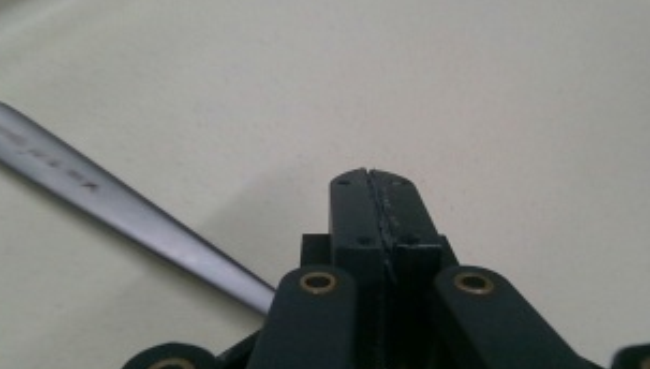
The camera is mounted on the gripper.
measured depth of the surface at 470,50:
7.1 inches
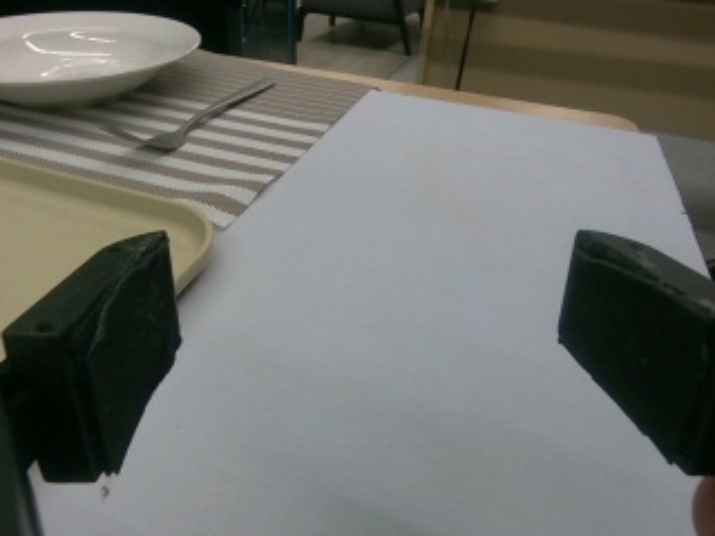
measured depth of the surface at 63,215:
9.2 inches
